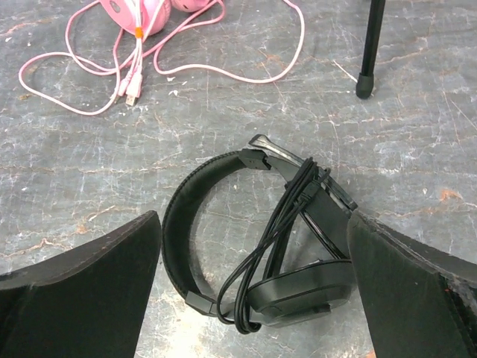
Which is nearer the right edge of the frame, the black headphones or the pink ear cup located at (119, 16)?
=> the black headphones
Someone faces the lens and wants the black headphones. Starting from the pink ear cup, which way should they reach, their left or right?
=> left
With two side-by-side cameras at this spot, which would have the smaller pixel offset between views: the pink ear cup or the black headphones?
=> the pink ear cup
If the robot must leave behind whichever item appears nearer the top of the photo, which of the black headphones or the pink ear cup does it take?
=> the black headphones
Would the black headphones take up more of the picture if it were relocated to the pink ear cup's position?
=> no
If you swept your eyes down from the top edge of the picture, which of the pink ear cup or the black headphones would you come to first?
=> the pink ear cup
